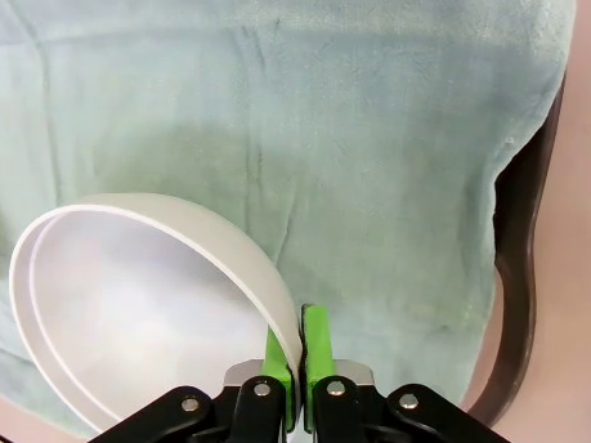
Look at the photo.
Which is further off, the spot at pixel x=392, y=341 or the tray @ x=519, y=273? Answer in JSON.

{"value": "spot at pixel x=392, y=341"}

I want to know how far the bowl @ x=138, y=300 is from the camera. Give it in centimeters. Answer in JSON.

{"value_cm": 17.5}

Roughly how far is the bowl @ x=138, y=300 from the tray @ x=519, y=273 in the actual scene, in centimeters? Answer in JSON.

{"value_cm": 14.0}

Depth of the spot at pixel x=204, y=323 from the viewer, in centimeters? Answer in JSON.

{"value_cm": 17.5}

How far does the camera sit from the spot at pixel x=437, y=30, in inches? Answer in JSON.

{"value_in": 4.9}

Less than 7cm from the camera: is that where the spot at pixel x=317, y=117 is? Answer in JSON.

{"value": false}

